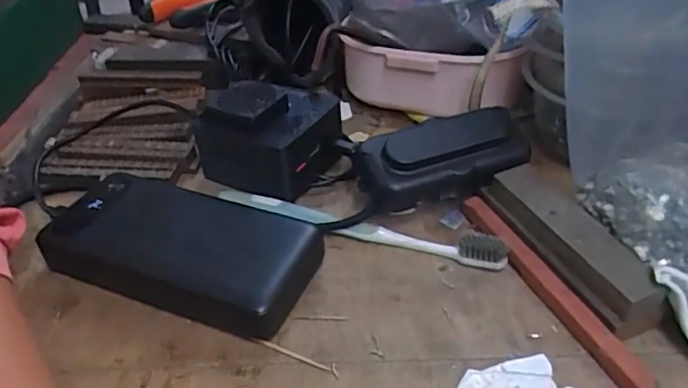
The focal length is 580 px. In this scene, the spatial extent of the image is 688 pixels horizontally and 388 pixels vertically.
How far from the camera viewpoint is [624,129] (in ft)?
1.117

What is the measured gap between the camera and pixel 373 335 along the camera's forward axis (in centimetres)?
29.7

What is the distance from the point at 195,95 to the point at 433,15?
0.673 ft

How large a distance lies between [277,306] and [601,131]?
212 millimetres

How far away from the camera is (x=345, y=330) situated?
30.3 cm

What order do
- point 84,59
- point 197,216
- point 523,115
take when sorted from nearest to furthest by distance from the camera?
point 197,216
point 523,115
point 84,59

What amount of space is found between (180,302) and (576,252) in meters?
0.208

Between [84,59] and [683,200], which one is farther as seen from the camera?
[84,59]

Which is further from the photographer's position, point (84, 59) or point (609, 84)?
point (84, 59)

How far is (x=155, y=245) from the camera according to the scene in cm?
32.5

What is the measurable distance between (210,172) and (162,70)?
14.3cm

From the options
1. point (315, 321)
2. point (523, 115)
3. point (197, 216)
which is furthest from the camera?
point (523, 115)

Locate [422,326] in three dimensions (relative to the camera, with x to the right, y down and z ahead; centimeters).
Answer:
(4.1, 6.9, 30.0)

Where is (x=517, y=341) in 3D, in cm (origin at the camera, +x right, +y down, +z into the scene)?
(8.7, 7.4, 28.9)

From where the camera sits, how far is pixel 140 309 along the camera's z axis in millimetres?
321

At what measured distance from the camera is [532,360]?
274 mm

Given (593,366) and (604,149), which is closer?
(593,366)

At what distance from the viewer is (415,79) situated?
42.5 centimetres

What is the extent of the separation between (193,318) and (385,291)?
105mm

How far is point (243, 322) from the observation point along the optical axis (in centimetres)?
29.8

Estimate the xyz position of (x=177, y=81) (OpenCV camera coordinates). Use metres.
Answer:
(-0.142, -0.096, 0.495)

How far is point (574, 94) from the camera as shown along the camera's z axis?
31.9 cm
